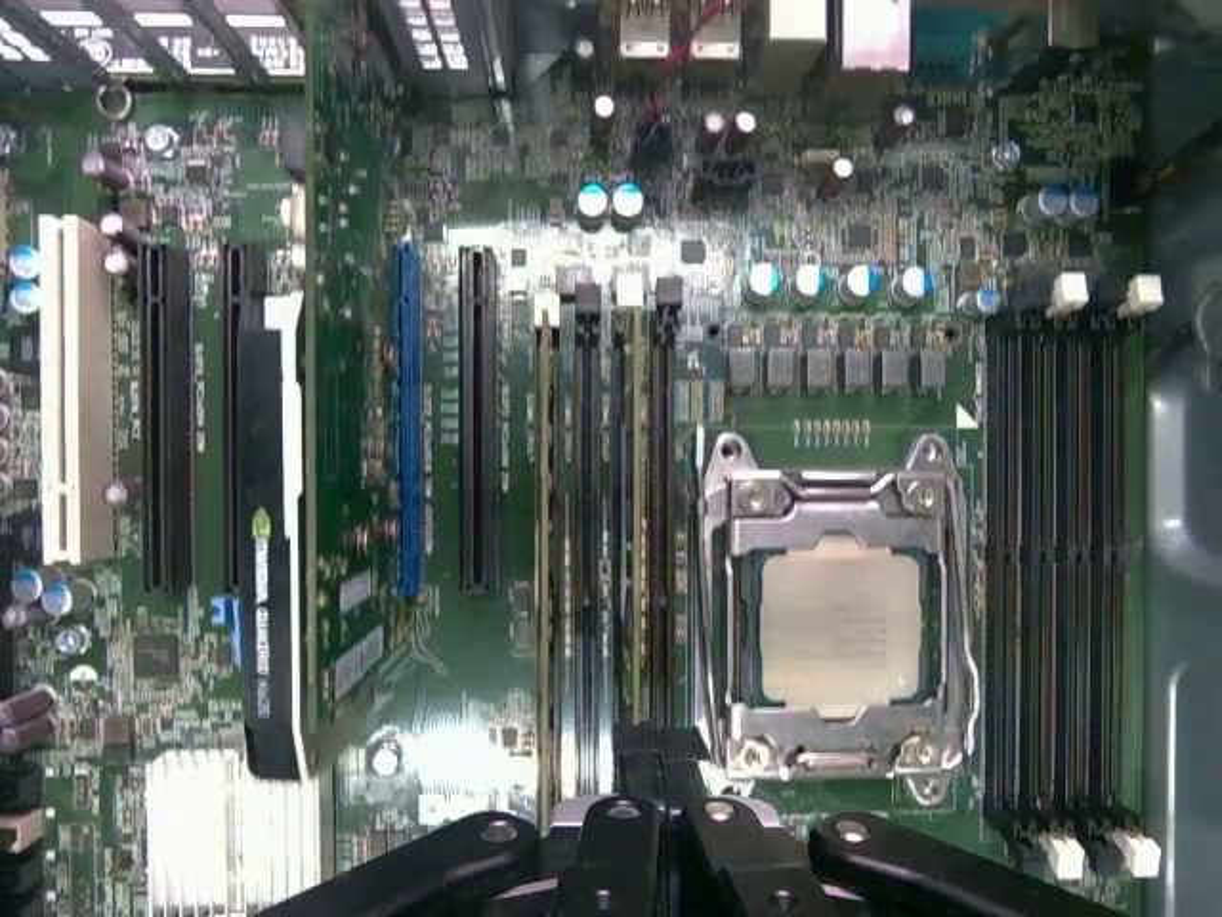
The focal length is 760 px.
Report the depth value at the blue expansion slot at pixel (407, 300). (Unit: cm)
19.5 centimeters

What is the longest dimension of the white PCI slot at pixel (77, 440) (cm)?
8.5 centimeters

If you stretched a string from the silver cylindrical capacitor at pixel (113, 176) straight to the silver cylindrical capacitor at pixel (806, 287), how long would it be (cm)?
18.2 centimeters

